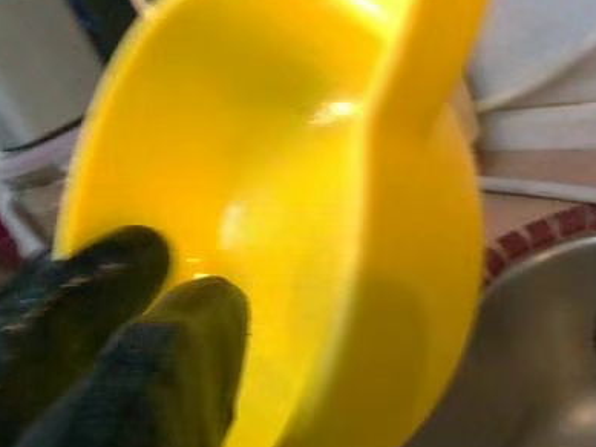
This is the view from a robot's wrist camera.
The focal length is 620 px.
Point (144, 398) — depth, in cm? 6.5 cm
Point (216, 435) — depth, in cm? 8.8 cm
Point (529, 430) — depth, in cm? 37.4 cm
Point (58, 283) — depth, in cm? 14.5 cm
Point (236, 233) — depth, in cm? 17.4 cm
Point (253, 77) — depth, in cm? 15.3 cm
